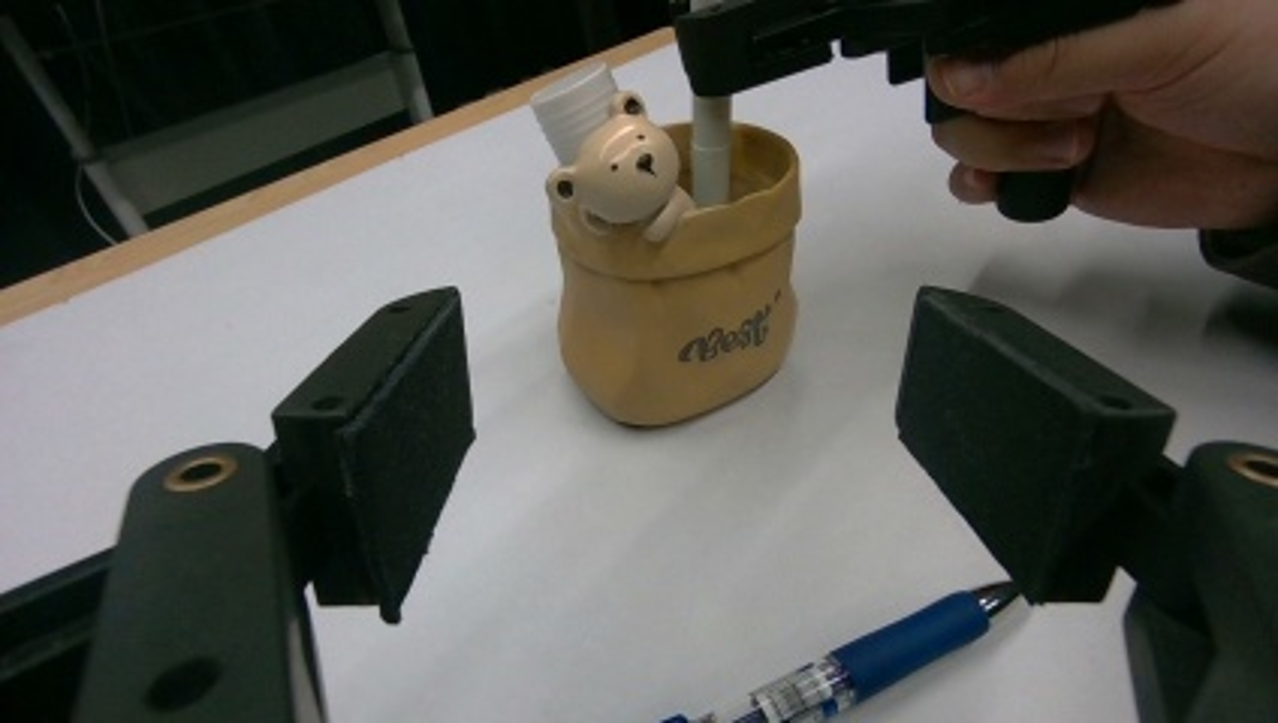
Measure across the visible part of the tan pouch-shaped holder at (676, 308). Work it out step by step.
Real span ≈ 7.2 cm
Edge pixels: (565, 281), (790, 269)
Span in pixels = √((790 - 565)² + (281 - 269)²) = 225 px
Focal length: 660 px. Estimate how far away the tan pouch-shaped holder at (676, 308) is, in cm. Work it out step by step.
Depth = focal length · real span / span in pixels = 660 · 7.2 / 225 = 21.1 cm
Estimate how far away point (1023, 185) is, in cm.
22.9
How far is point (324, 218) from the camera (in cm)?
38.0
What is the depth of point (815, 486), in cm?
20.2
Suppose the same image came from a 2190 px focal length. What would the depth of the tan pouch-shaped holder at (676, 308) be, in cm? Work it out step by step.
Depth = focal length · real span / span in pixels = 2190 · 7.2 / 225 = 70.1 cm
